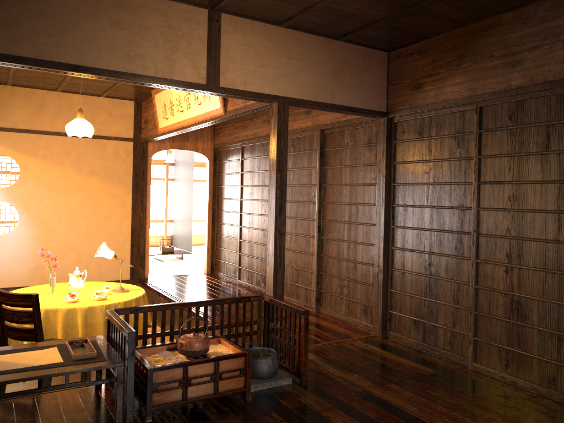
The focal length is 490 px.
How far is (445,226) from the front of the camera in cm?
394

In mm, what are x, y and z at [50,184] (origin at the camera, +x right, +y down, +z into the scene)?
(-3097, -176, 6528)

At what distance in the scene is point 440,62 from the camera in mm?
3935

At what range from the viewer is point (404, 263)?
431 cm

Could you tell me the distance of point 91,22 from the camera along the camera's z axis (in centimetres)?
311

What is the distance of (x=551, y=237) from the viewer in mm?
3162

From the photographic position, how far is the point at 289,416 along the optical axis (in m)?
2.80

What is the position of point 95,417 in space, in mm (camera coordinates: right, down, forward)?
(-1039, 1225, 2721)

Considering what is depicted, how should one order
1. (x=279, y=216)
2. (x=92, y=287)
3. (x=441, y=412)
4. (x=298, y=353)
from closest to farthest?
(x=441, y=412) → (x=298, y=353) → (x=279, y=216) → (x=92, y=287)

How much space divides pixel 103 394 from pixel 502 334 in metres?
2.70

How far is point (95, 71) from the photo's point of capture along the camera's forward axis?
10.2 ft

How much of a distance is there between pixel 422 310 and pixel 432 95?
71.0 inches

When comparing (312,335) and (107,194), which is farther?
(107,194)

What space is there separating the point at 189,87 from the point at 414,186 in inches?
82.0

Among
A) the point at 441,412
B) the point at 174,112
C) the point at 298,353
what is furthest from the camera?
the point at 174,112

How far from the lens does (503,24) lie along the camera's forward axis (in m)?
3.47

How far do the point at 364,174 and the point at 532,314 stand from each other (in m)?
2.01

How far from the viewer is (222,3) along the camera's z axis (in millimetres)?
3404

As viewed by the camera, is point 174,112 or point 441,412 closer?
point 441,412

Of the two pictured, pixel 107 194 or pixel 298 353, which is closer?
pixel 298 353

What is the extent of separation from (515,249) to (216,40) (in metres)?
2.58

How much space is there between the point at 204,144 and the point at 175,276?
2090mm

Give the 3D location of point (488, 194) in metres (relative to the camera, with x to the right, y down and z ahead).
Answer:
(1.51, -0.02, 3.56)
